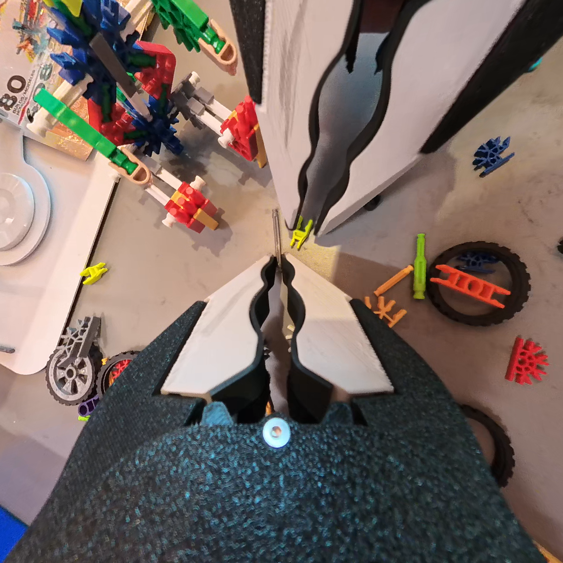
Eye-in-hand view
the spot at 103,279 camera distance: 0.178 meters
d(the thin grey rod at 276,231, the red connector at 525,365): 0.152 meters
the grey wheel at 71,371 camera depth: 0.175 meters
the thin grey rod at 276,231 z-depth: 0.153 meters
